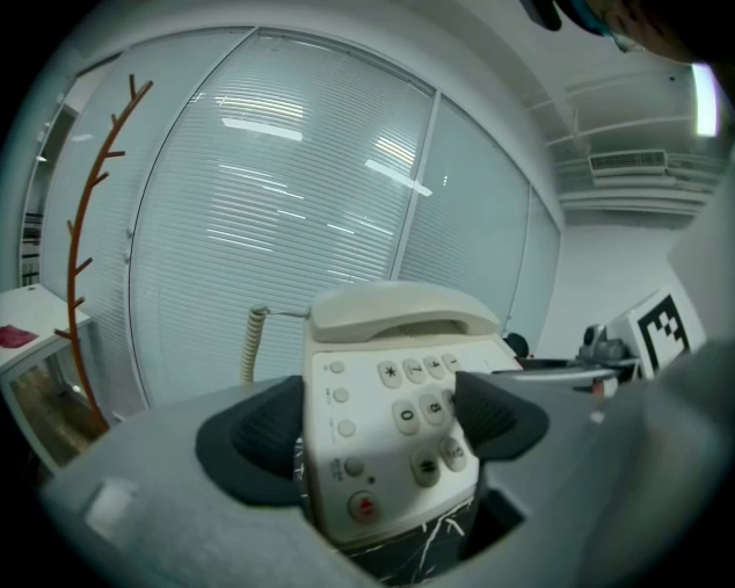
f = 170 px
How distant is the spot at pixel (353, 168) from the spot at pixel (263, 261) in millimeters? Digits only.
502
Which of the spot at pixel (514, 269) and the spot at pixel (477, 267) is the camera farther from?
spot at pixel (514, 269)
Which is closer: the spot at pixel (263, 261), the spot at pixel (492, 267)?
spot at pixel (263, 261)
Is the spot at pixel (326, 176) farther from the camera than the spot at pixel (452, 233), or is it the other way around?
spot at pixel (452, 233)
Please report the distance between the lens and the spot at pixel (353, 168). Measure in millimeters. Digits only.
614
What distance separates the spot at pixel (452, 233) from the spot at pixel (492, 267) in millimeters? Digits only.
406
